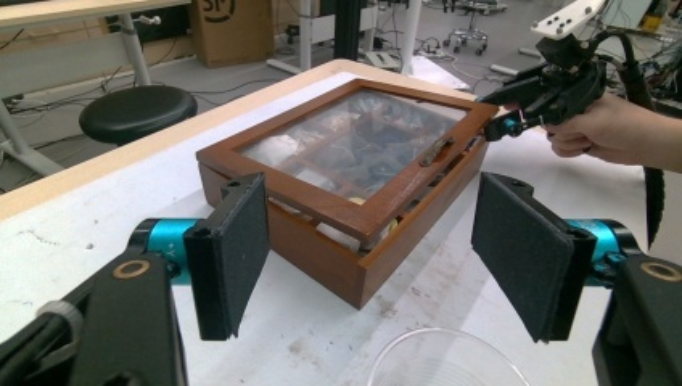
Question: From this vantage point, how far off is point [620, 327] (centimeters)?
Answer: 7cm

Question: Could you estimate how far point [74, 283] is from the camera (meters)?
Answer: 0.27m

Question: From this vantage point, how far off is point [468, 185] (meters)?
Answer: 0.41m

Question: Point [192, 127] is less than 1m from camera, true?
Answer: yes

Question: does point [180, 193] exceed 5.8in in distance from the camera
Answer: yes

